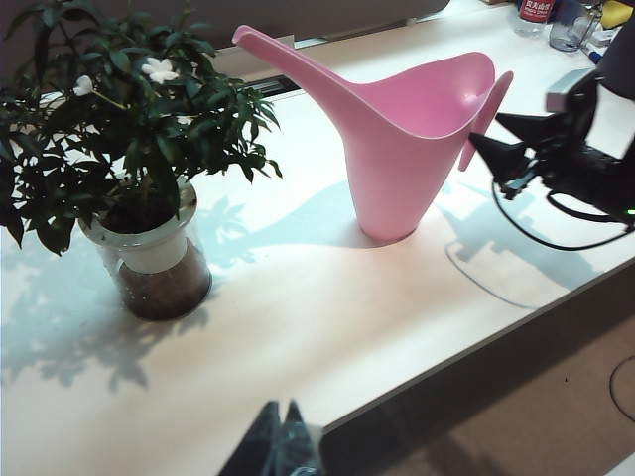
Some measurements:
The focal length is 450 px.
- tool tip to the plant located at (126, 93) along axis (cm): 24.5
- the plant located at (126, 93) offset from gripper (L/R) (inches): left by 5.0
